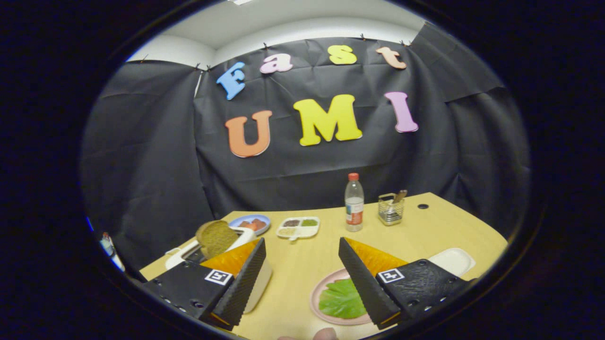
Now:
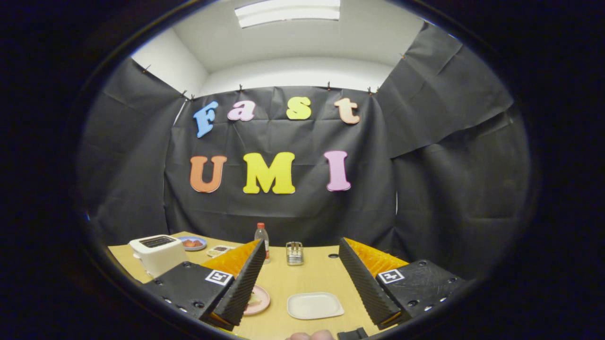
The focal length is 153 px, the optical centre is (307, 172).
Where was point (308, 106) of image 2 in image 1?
[351, 52]
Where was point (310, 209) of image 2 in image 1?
[383, 156]
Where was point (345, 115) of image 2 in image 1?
[391, 61]
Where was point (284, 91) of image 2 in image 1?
[318, 42]
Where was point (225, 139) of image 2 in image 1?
[264, 93]
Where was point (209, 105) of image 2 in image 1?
[233, 67]
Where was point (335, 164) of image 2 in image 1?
[399, 104]
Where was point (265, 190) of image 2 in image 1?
[328, 138]
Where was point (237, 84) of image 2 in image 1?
[258, 45]
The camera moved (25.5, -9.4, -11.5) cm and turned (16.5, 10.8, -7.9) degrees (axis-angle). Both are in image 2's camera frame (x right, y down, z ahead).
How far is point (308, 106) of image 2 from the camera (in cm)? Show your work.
Match in image 1: (351, 52)
Lens distortion: too large to triangulate
Depth: about 112.5 cm
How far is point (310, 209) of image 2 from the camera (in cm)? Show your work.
Match in image 1: (383, 156)
Lens distortion: too large to triangulate
Depth: about 96.9 cm
